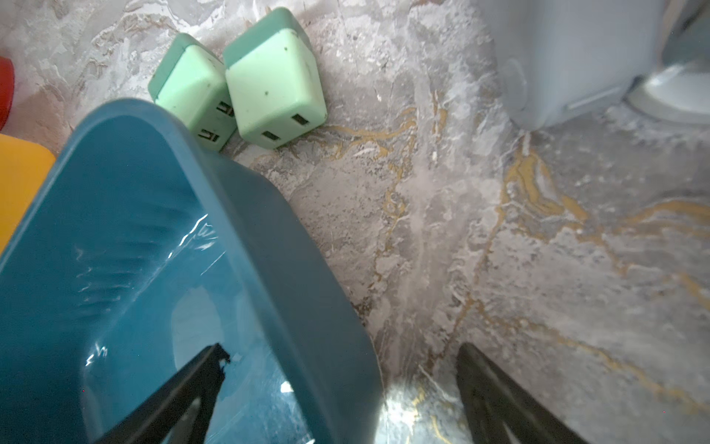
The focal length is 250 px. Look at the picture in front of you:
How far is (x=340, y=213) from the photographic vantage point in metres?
0.121

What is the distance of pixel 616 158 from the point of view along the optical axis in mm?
83

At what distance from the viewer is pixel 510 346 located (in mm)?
92

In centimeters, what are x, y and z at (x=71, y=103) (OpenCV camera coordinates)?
(-26.3, -10.5, 24.1)

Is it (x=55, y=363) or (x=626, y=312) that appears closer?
(x=626, y=312)

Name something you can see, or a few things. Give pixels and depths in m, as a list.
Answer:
- dark blue plastic storage bin (153, 192): 0.131 m

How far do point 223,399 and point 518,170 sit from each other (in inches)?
7.30

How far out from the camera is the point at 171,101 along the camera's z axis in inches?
5.37

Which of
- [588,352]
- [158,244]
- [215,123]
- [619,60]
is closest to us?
[619,60]

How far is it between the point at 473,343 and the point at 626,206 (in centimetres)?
6.6

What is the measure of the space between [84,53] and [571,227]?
15.30 inches

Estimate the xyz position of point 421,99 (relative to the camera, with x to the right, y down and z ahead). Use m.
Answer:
(0.035, -0.049, 0.109)

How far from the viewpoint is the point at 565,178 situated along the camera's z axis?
88mm

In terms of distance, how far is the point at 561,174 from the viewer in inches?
3.47

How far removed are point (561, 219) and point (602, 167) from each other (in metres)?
0.020

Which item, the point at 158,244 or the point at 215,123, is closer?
the point at 215,123

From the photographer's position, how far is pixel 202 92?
129 mm

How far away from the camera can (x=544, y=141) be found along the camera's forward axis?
0.091 m
